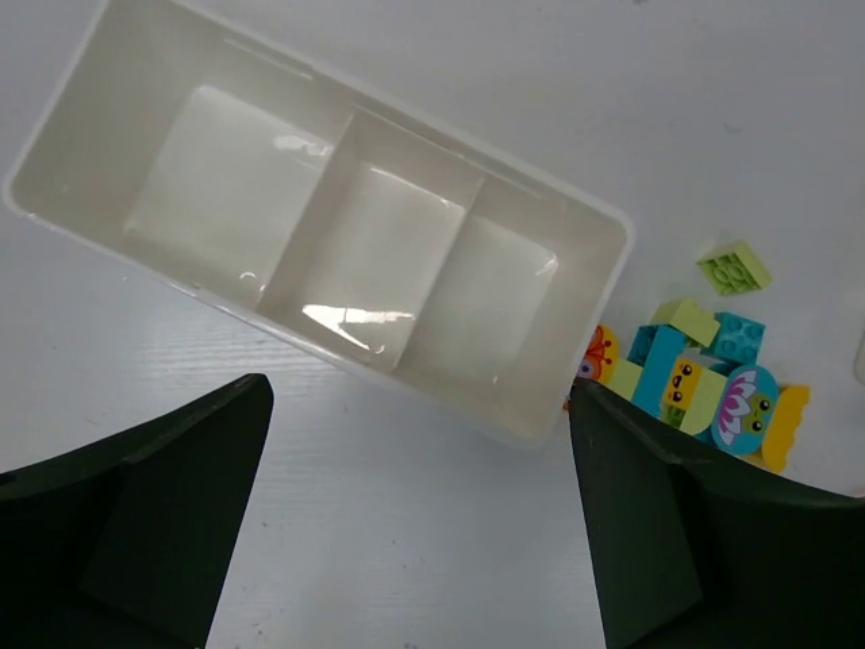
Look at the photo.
Question: Pushed sideways the long way to the frame's border, which border does the wider tray @ column 223, row 183 hit, left or right?
Answer: Right

Question: If you were moving the mixed legos instead, would you move it left or right, as the camera sees it, to put it dead centre?
Answer: Left

Question: Which side of the mixed legos is its far side from the gripper, left or right, as the camera sees it?
Answer: Right

